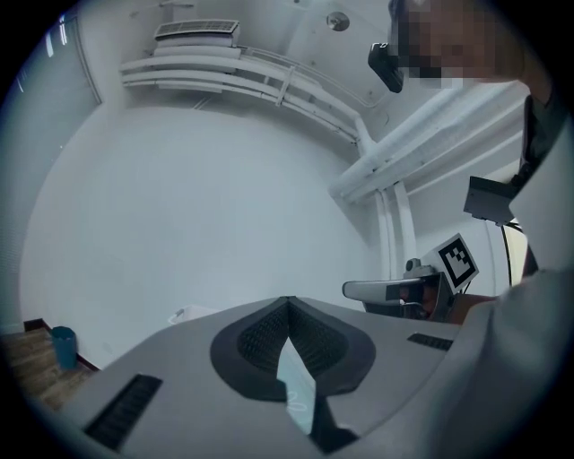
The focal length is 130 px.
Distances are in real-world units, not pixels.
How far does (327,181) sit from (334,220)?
421 mm

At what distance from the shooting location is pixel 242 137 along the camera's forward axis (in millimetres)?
1106

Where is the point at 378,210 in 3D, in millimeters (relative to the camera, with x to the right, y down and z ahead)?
(795, -170, 1031)

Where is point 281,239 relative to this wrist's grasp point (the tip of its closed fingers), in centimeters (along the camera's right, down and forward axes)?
(-4.7, 1.9, 86.5)

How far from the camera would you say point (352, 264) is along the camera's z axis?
1149 mm

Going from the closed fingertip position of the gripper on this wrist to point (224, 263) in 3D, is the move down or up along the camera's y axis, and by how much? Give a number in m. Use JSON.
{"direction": "down", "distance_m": 0.158}

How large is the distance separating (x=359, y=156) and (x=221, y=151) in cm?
160.9

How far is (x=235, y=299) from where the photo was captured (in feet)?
2.511

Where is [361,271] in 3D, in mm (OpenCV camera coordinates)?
(719, 396, 1170)

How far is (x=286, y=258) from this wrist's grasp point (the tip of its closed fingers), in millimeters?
855

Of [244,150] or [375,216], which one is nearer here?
[244,150]

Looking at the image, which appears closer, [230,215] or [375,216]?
[230,215]

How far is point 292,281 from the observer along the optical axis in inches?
36.38

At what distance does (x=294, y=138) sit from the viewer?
1.335m

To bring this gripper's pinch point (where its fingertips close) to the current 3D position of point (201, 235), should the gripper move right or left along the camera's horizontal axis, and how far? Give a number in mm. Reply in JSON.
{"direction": "left", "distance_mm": 559}

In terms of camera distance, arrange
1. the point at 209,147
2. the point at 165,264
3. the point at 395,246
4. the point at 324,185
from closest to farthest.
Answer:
1. the point at 165,264
2. the point at 395,246
3. the point at 209,147
4. the point at 324,185

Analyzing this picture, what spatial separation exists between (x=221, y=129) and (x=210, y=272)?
4.175 feet

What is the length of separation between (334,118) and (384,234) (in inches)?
49.57

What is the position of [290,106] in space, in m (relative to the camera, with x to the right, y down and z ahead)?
(0.036, -1.254, 1.089)

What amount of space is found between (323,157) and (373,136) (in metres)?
0.680

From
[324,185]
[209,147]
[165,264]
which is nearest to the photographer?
[165,264]

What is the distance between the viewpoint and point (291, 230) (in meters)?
1.021

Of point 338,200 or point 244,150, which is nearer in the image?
point 244,150

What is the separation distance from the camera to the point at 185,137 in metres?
0.909

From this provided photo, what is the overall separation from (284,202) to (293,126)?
42.39 inches

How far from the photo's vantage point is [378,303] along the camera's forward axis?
125 mm

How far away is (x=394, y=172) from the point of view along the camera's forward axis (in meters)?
0.828
